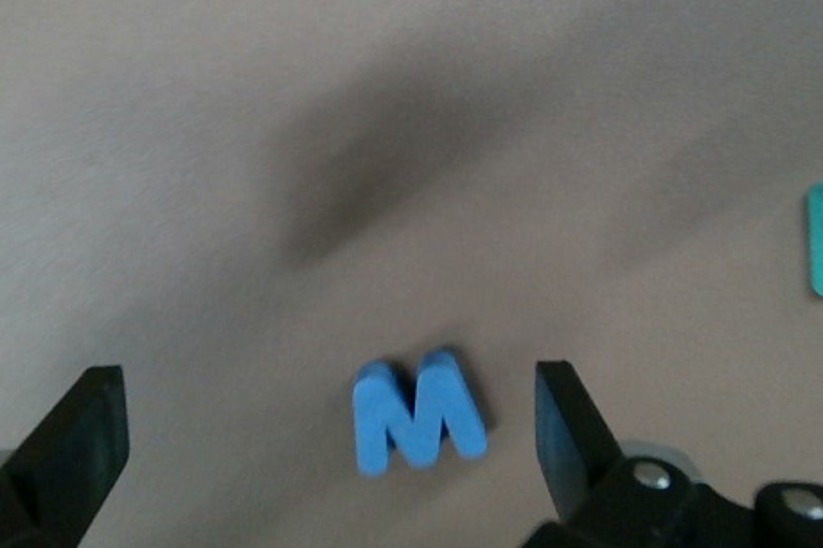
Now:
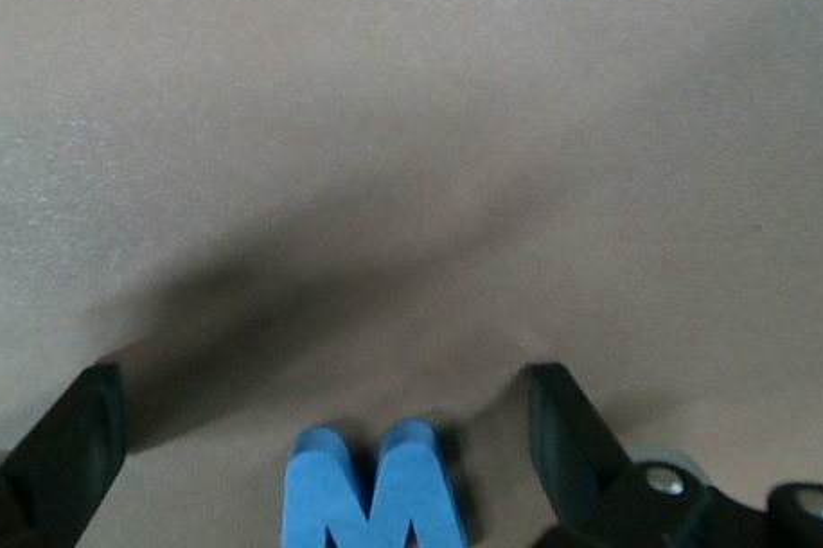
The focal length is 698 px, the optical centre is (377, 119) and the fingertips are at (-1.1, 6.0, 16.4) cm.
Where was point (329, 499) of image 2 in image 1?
[385, 408]
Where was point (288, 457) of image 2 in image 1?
[353, 383]
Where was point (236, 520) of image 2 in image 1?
[322, 431]
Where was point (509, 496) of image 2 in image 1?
[513, 395]
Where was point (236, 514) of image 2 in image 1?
[321, 427]
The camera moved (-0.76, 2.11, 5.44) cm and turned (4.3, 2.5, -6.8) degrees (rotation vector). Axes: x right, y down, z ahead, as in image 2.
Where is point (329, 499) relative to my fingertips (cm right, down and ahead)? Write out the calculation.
Same point in image 1: (385, 408)
Lens distortion: small
Without the rotation = (385, 408) rotated by (-4.3, -2.5, 6.8) degrees = (316, 469)
Disparity in y = 469 − 499 = -30 px
Pixels from centre = 469 − 119 = 350 px
Depth = (focal length × move down − pixels from centre × move ahead) / disparity = (698 × 2.11 − 350 × 5.44) / (-30) = (1472.78 − 1904) / (-30) = -431.22 / (-30) = 14.4 cm
Right of the camera = (x − centre x) × depth / focal length = (329 − 377) × 14.4 / 698 = -1.0 cm
Down from the camera = (y − centre y) × depth / focal length = (499 − 119) × 14.4 / 698 = 7.8 cm
From the fingertips = (right, down, depth) − fingertips = (-1.0, 7.8, 14.4) − (-1.1, 6.0, 16.4) = (0.1, 1.8, -2.0) cm
Between the fingers? maybe
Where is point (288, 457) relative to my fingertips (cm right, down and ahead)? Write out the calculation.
Same point in image 1: (353, 383)
Lens distortion: small, but the shift is too small to rely on once the turn is undone
Depth ≈ 14.4 cm
Right of the camera = (x − centre x) × depth / focal length = (288 − 377) × 14.4 / 698 = -1.8 cm
Down from the camera = (y − centre y) × depth / focal length = (457 − 119) × 14.4 / 698 = 7.0 cm
From the fingertips = (right, down, depth) − fingertips = (-1.8, 7.0, 14.4) − (-1.1, 6.0, 16.4) = (-0.7, 1.0, -2.0) cm
Between the fingers? yes
